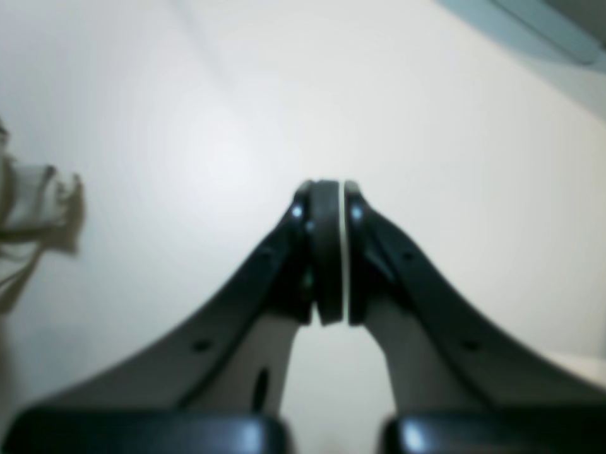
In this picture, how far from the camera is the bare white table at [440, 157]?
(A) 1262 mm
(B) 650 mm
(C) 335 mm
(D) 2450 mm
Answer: (C)
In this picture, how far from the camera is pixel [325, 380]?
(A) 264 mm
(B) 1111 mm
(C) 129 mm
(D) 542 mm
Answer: (A)
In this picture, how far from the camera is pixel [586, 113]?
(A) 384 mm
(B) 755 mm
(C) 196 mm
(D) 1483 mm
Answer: (A)
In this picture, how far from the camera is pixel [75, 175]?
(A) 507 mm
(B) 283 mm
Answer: (B)
